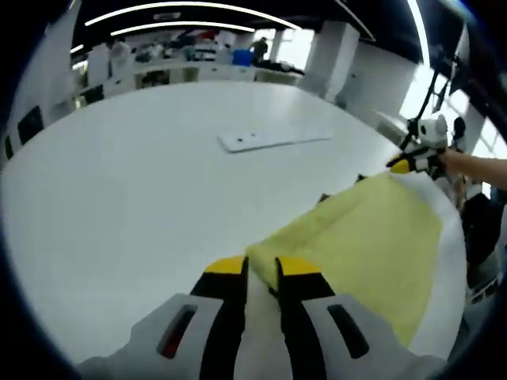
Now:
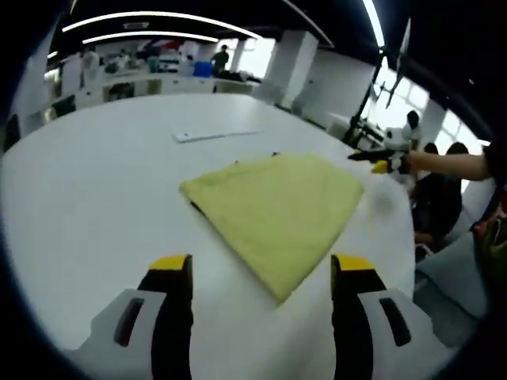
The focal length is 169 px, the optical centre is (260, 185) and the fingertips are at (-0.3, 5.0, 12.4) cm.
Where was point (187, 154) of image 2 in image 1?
[239, 165]
